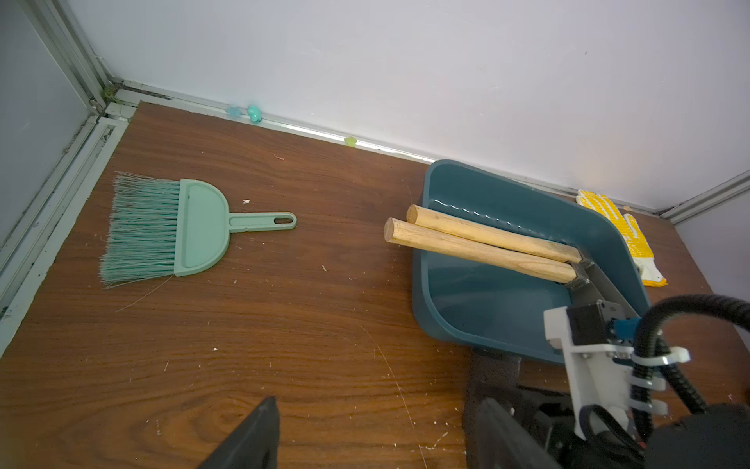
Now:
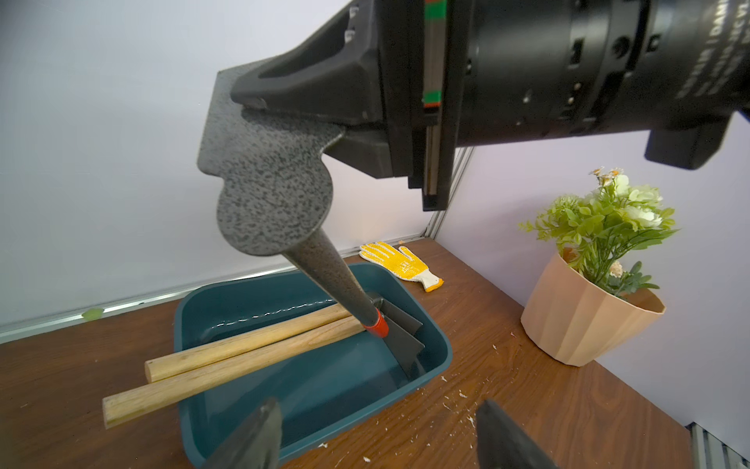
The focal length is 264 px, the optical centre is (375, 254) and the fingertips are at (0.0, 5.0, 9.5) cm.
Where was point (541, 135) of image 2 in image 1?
out of view
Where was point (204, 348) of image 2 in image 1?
[449, 218]
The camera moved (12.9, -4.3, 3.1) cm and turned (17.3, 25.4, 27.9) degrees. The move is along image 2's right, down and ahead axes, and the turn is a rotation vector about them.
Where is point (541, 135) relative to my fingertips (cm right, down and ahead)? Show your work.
In image 1: out of view, so can't triangulate
Depth by eye ≈ 10.1 cm
Right of the camera ≈ 6.4 cm
Down from the camera ≈ -4.3 cm
Offset = (right, down, depth) - fingertips = (6.4, -4.3, 10.1) - (0.0, 5.0, 9.5) = (6.4, -9.3, 0.6) cm
Between the fingers? no
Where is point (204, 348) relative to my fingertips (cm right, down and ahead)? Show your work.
In image 1: (449, 218)
Lens distortion: small
With the camera's turn undone = (449, 218) rotated by (-17.3, -25.4, -27.9) degrees = (328, 295)
Parallax in x = 328 - 204 = 124 px
Pixels from centre = 328 - 375 = -47 px
Depth = (focal length · move right - pixels from centre · move ahead) / parallax = (264 · 12.9 - (-47) · 3.1) / 124 = (3405.6 - (-145.7)) / 124 = 3551.3 / 124 = 28.6 cm
Right of the camera ≈ -18.5 cm
Down from the camera ≈ 9.5 cm
Offset = (right, down, depth) - fingertips = (-18.5, 9.5, 28.6) - (0.0, 5.0, 9.5) = (-18.5, 4.5, 19.1) cm
Between the fingers? no
